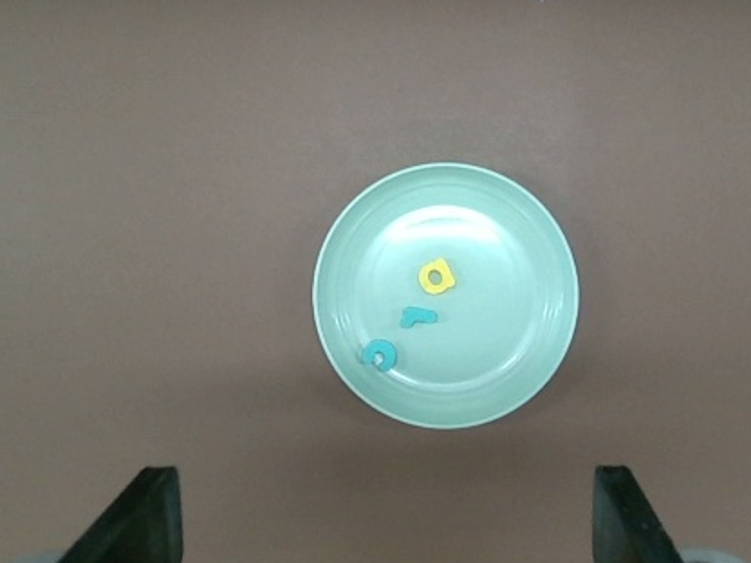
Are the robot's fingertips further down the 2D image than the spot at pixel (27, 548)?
Nope.
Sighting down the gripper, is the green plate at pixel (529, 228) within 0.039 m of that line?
nope
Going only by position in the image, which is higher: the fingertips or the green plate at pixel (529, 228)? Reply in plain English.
The green plate at pixel (529, 228) is higher in the image.
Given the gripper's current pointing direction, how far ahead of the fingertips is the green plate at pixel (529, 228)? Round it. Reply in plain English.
To be level with the green plate at pixel (529, 228), the gripper must still advance 37 cm.
